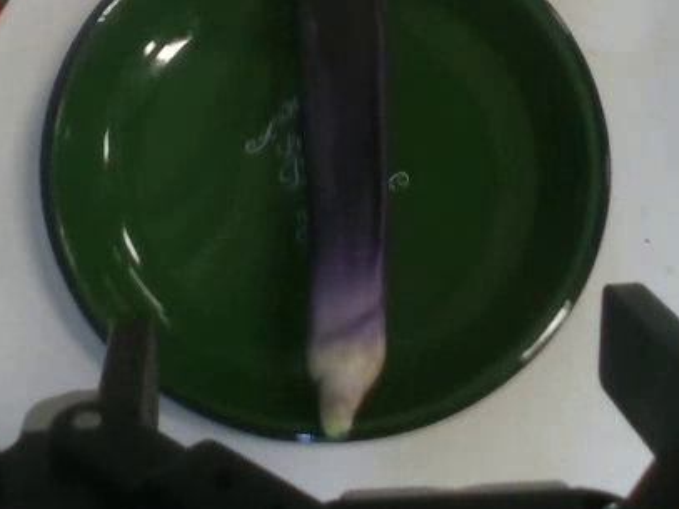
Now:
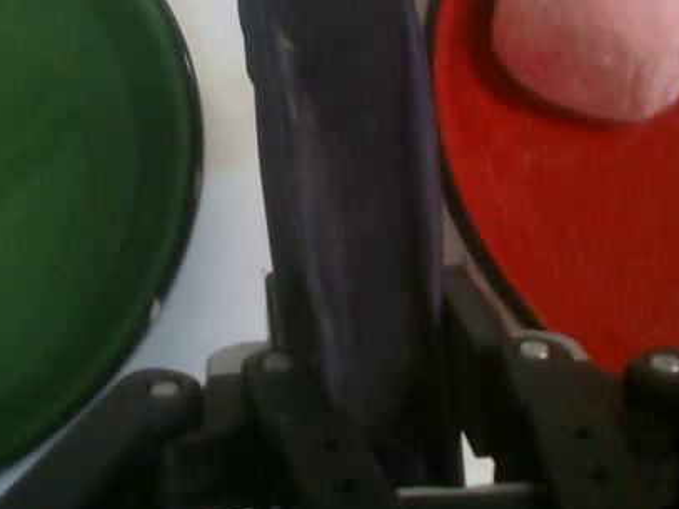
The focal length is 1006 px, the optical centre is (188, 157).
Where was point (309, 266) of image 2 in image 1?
out of view
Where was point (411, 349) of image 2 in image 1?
out of view
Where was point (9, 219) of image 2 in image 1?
[428, 194]
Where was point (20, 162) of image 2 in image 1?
[432, 149]
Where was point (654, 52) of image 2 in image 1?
out of view
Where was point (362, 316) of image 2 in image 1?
out of view
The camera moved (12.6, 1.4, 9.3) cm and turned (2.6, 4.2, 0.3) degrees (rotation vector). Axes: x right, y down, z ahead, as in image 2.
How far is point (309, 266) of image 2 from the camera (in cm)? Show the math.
Match in image 1: out of view, so can't triangulate
Depth by eye ≈ 16.0 cm
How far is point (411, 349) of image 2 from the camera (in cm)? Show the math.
Match in image 1: out of view, so can't triangulate
Depth by eye ≈ 16.0 cm
